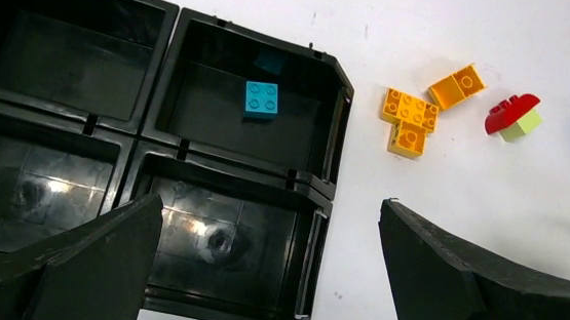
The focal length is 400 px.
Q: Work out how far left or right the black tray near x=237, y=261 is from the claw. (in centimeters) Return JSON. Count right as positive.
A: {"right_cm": -3.9}
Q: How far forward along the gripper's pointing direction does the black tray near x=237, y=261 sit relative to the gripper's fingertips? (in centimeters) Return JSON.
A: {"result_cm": 8.8}
